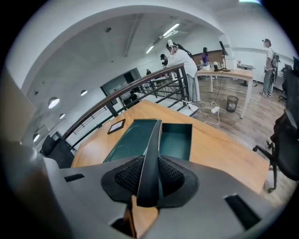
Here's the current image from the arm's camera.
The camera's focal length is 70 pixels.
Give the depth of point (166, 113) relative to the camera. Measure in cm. 44.3
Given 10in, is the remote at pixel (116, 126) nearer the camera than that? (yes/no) no
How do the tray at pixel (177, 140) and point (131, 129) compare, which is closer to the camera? tray at pixel (177, 140)
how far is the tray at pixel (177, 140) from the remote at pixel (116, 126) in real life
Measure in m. 0.499
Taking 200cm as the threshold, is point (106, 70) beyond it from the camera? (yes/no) yes
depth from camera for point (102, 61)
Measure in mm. 3726
